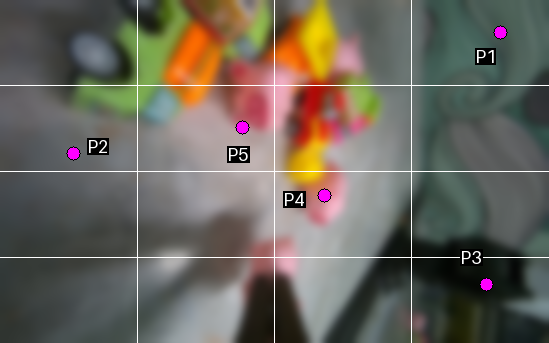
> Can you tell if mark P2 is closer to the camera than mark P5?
yes
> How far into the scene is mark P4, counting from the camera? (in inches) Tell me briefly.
Roughly 5.7 inches.
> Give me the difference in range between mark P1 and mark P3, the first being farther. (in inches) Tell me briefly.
It's 5.9 inches farther away.
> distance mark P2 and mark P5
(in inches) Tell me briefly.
~3.0 inches
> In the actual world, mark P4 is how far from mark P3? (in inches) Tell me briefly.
Looks like 13.3 inches.
